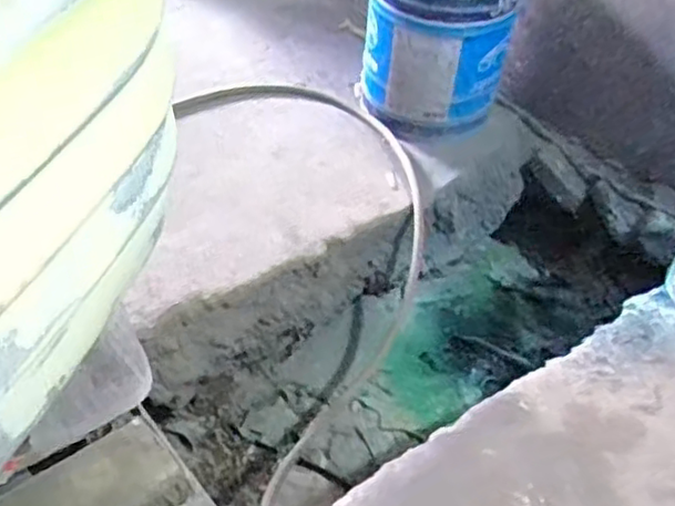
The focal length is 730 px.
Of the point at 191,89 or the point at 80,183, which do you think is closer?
the point at 80,183

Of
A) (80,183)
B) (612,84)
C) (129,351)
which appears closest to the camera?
(80,183)

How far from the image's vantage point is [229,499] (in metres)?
1.129

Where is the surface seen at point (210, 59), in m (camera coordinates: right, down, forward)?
(-0.269, -0.409, 1.536)

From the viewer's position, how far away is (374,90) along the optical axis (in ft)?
4.739

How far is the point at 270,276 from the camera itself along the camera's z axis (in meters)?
1.179

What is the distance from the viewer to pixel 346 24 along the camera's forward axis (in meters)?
1.747

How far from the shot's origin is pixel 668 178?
1.293 metres

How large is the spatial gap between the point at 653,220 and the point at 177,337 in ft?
2.812

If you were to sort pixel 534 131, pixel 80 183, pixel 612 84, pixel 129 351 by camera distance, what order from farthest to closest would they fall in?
pixel 534 131 → pixel 612 84 → pixel 129 351 → pixel 80 183

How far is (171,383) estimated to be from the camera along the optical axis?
1118mm

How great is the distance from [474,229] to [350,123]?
0.323 m

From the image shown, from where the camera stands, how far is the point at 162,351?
1092 mm

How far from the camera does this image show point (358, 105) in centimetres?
148.2

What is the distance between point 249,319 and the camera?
1188mm

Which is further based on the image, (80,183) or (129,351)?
(129,351)

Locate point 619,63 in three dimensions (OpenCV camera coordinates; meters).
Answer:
(0.503, -0.339, 1.306)

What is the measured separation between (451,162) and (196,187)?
47.2 centimetres

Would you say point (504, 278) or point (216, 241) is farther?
point (504, 278)

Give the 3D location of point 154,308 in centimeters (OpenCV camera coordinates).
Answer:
(-27.0, 8.1, 108.3)

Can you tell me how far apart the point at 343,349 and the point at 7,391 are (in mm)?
1119

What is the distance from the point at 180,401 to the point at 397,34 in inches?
28.81

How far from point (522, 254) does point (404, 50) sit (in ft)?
1.758
